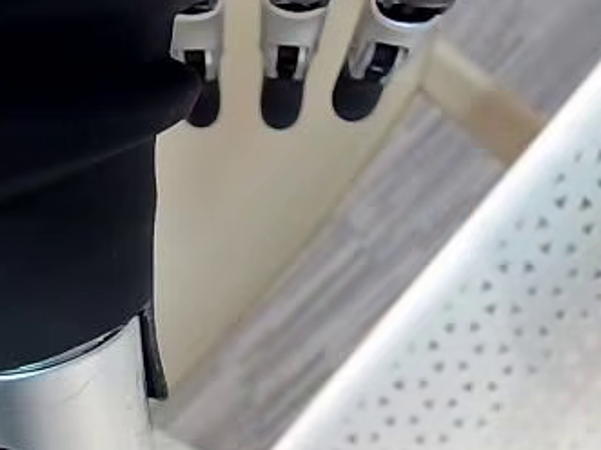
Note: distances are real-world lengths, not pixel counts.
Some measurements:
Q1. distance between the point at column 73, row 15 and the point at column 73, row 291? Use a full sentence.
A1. As the crow flies, the point at column 73, row 15 to the point at column 73, row 291 is 0.030 meters.

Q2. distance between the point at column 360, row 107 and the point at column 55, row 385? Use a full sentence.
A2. As the crow flies, the point at column 360, row 107 to the point at column 55, row 385 is 0.122 meters.

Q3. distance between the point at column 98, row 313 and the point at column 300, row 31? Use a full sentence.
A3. As the crow flies, the point at column 98, row 313 to the point at column 300, row 31 is 0.111 meters.

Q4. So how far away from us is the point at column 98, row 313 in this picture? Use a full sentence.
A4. Seen from the camera, the point at column 98, row 313 lies at a depth of 0.064 meters.

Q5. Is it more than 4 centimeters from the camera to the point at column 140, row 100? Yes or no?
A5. yes

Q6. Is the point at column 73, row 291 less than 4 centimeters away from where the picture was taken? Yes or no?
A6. no

